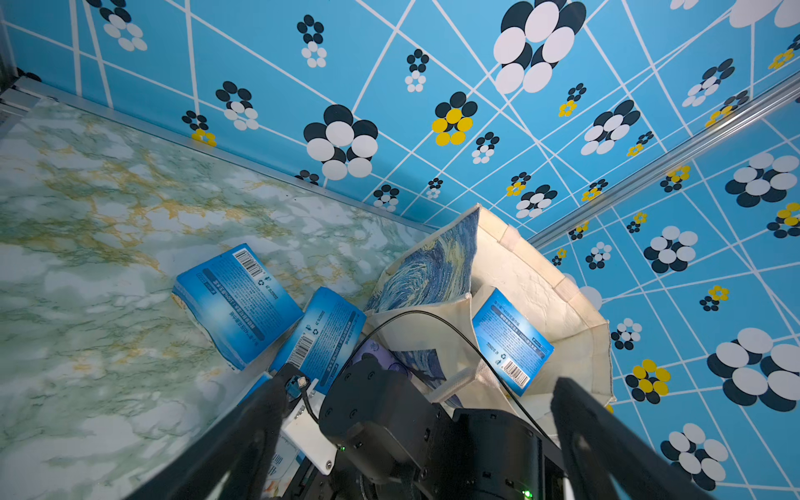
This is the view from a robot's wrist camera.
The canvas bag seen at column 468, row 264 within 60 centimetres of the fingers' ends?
yes
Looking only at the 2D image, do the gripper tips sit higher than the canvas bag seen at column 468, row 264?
no
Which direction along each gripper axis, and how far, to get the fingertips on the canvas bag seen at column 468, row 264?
7.1 centimetres to the right, 10.6 centimetres down and 24.2 centimetres forward
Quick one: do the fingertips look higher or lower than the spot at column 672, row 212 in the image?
lower
